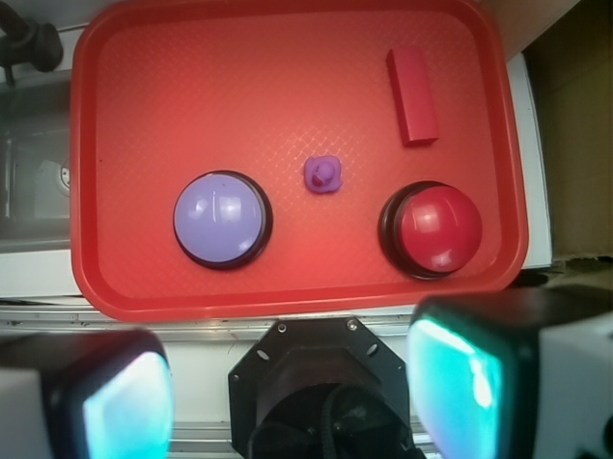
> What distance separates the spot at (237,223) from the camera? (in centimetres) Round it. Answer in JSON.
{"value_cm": 25}
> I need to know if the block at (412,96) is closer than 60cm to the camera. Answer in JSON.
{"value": true}
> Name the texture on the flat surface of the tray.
A fine crisscross diamond texture
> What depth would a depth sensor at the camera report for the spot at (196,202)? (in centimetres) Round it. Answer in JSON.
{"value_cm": 25}
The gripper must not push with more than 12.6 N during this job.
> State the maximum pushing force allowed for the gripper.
The gripper may push with at most 12.6 N.
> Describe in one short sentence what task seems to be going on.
A robot gripper seems to be getting ready to press or pick up things on a tray.
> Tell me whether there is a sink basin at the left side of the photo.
Yes, a grey one
